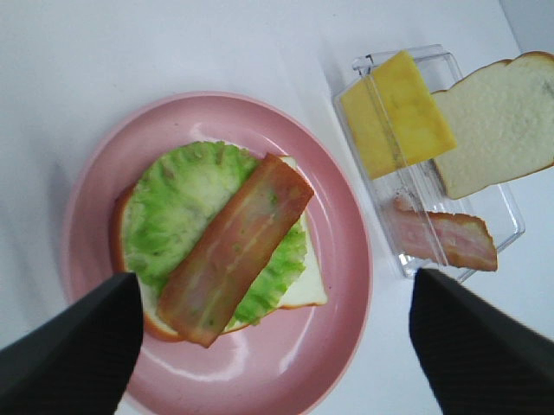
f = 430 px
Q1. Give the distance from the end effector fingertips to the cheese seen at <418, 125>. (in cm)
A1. roughly 24.0cm

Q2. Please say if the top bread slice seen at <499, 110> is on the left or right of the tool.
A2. I'm going with right.

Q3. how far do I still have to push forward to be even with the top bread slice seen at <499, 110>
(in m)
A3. Looks like 0.275m.

